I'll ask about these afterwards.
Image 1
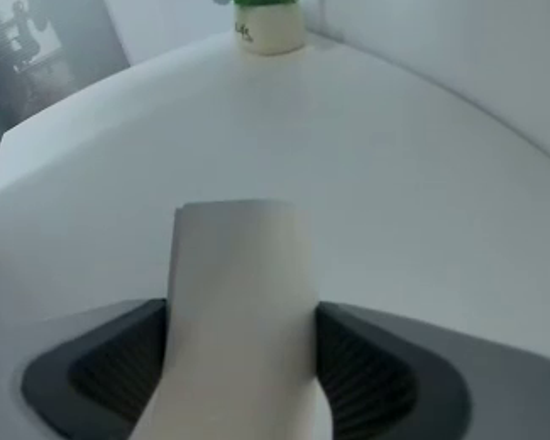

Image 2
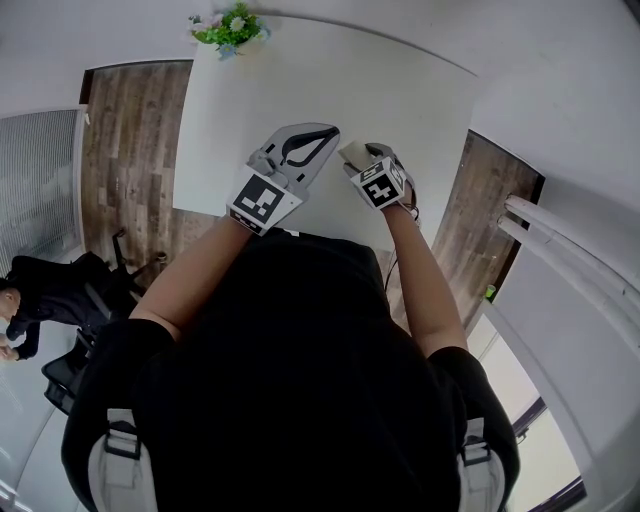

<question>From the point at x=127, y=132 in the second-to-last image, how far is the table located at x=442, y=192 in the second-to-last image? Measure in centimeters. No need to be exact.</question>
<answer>~35 cm</answer>
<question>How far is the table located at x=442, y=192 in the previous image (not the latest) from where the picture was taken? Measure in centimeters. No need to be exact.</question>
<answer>~20 cm</answer>
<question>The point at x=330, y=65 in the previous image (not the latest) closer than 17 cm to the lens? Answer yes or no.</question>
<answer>No</answer>
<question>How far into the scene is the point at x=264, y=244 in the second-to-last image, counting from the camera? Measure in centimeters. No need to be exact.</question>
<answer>~9 cm</answer>
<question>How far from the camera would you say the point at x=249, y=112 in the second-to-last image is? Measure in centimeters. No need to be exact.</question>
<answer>~28 cm</answer>
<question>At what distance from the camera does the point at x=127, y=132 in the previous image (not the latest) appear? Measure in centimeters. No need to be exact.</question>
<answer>~28 cm</answer>
